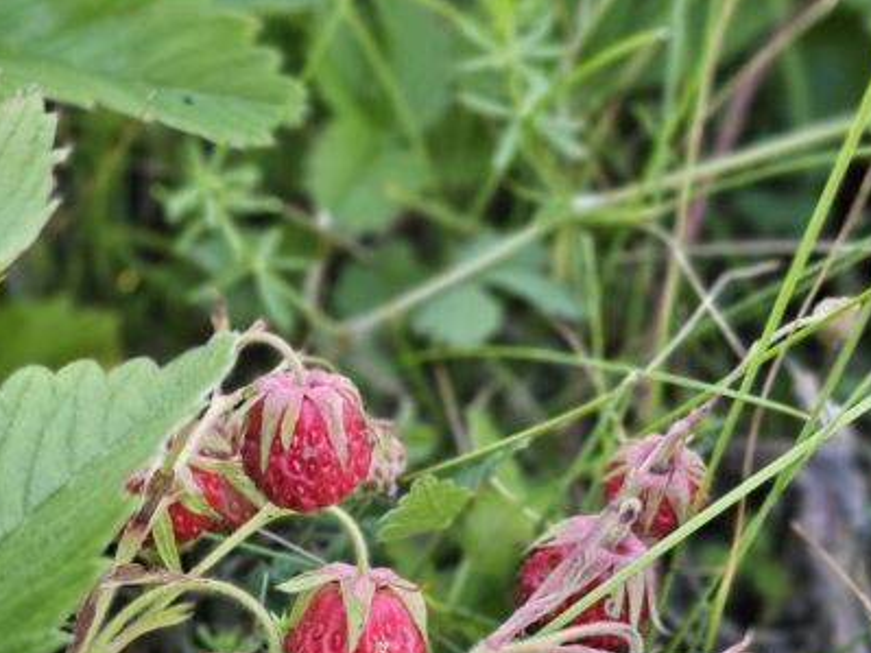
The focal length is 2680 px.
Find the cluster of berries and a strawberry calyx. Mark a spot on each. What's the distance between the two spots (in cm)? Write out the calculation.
Cluster of berries: pixel (557, 579), depth ~ 23.7 cm
Strawberry calyx: pixel (359, 595), depth ~ 22.3 cm
Difference across the image ~ 1.7 cm
Depth difference = 23.7 - 22.3 = 1.4 cm
Distance = sqrt(difference across the image**2 + depth difference**2) = sqrt(1.7**2 + 1.4**2) = 2.2 cm
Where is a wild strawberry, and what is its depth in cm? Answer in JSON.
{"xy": [356, 634], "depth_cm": 22.2}
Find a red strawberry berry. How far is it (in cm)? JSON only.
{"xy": [590, 573], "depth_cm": 23.6}
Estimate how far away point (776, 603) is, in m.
0.314
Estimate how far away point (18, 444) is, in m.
0.221
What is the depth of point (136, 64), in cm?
29.5
